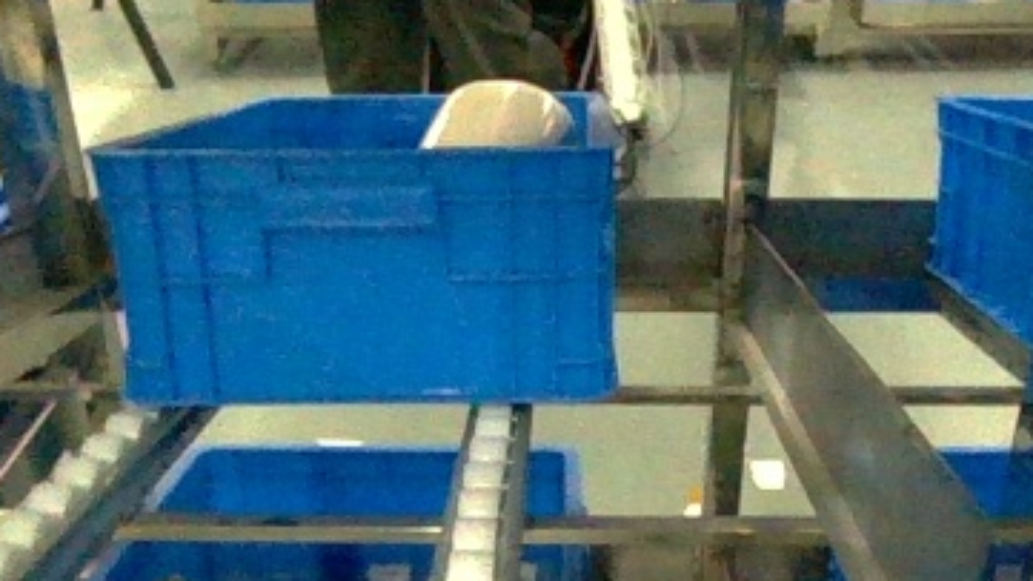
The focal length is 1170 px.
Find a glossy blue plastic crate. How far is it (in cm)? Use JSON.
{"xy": [313, 259], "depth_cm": 70.5}
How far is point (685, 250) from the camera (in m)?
1.133
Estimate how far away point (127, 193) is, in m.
0.688
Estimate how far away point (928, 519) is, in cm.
54.2
